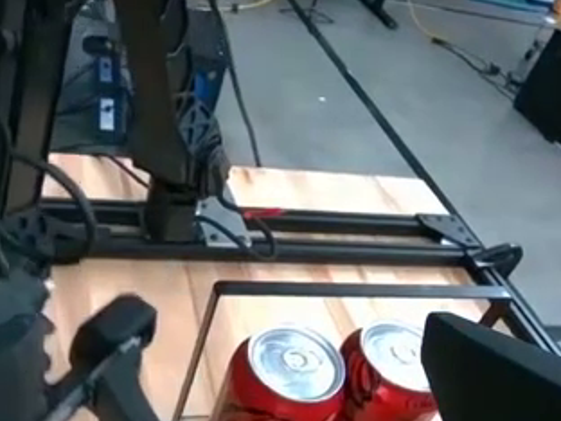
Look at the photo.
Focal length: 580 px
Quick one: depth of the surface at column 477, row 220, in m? about 2.529 m
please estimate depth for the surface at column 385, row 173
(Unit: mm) about 2582 mm
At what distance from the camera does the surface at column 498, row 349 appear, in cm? about 9.3 cm
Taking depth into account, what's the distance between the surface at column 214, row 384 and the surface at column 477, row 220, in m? about 2.206 m
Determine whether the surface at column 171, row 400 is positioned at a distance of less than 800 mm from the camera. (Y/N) Y
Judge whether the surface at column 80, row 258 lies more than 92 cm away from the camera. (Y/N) N
